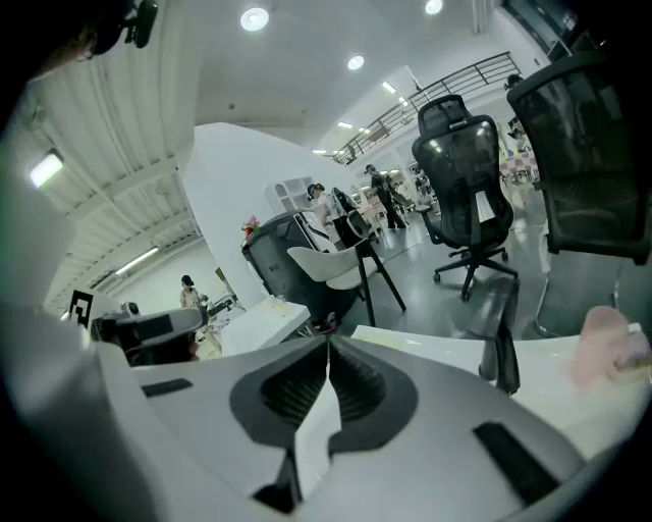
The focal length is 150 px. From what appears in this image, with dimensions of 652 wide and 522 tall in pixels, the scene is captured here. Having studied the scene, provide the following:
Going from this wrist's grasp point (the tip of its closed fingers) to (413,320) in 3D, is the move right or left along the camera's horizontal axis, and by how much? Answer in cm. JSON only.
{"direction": "right", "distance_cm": 58.9}

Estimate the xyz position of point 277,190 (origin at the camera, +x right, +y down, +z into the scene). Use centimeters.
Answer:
(-88.0, -122.4, 242.2)

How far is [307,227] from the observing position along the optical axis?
4.392ft

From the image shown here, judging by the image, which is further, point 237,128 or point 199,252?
point 199,252

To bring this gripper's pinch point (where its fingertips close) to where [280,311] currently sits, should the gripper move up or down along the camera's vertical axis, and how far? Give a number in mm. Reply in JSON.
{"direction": "down", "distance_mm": 216}

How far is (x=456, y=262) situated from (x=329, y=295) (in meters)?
1.089

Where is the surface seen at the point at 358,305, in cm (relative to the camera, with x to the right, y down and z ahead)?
(28.7, 43.3, 148.3)

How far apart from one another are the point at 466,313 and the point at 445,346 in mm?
789

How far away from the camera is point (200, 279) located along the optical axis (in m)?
3.582

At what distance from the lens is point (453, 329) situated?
0.710 meters

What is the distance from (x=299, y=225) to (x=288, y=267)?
370 millimetres

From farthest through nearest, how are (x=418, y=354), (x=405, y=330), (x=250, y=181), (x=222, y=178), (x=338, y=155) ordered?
1. (x=338, y=155)
2. (x=250, y=181)
3. (x=222, y=178)
4. (x=405, y=330)
5. (x=418, y=354)

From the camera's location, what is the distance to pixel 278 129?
4.896m

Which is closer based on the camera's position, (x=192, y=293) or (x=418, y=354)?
(x=418, y=354)

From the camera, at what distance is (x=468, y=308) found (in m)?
0.764

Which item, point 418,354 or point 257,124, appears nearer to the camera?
point 418,354

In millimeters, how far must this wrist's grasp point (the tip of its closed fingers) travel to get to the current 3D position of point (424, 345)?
318

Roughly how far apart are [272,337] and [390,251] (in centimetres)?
226.9

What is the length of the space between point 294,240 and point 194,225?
3420 millimetres

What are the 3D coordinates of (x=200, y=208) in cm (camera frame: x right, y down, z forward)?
(-121.9, -50.4, 116.4)

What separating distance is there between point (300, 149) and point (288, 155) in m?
0.432

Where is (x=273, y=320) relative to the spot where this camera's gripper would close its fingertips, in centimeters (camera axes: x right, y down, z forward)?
(-29.6, 26.8, 67.6)

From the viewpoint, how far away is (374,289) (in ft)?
5.318

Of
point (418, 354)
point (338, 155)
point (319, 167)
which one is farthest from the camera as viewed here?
point (338, 155)

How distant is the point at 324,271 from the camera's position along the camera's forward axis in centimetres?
89.6

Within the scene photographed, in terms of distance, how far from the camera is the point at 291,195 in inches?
101.81

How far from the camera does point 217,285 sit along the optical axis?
3.841 meters
